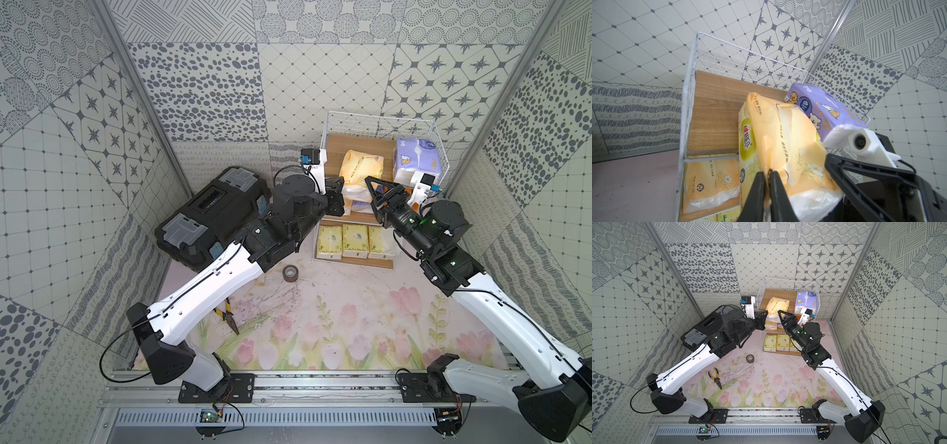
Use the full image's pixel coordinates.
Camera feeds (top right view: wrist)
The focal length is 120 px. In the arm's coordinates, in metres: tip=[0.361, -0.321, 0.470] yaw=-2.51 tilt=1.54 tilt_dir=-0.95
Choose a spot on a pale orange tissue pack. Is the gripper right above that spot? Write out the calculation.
Pale orange tissue pack: at (784, 134)
Going straight down, the gripper lands at: (767, 178)
Offset right in the picture ≈ 0.012 m
Offset up in the picture ≈ 0.037 m
Picture right, in the arm's axes = (cos(yaw), sin(yaw)) = (cos(-2.51), sin(-2.51)) = (-0.807, -0.590)
Picture up, in the arm's axes = (-sin(yaw), cos(yaw)) = (0.590, -0.807)
Move = offset right * picture right + offset up * picture up = 0.012 * (-0.807, -0.590) + 0.037 * (0.590, -0.807) = (0.012, -0.037) m
Goal = tip + move = (0.361, -0.321) + (0.012, -0.037) = (0.373, -0.358) m
Length of the move = sqrt(0.012^2 + (-0.037)^2) = 0.039 m
Lined up (within 0.02 m)? 0.039 >= 0.02, so no
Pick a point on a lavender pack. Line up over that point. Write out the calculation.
Lavender pack: at (822, 107)
Going straight down, the gripper lands at: (767, 178)
Offset right in the picture ≈ 0.092 m
Offset up in the picture ≈ 0.125 m
Picture right, in the arm's axes = (cos(yaw), sin(yaw)) = (cos(-2.51), sin(-2.51)) = (-0.807, -0.590)
Picture up, in the arm's axes = (-sin(yaw), cos(yaw)) = (0.590, -0.807)
Move = offset right * picture right + offset up * picture up = 0.092 * (-0.807, -0.590) + 0.125 * (0.590, -0.807) = (0.000, -0.155) m
Goal = tip + move = (0.361, -0.321) + (0.000, -0.155) = (0.361, -0.476) m
Length of the move = sqrt(0.000^2 + (-0.155)^2) = 0.155 m
Lined up before the move (within 0.02 m)? 0.155 >= 0.02, so no
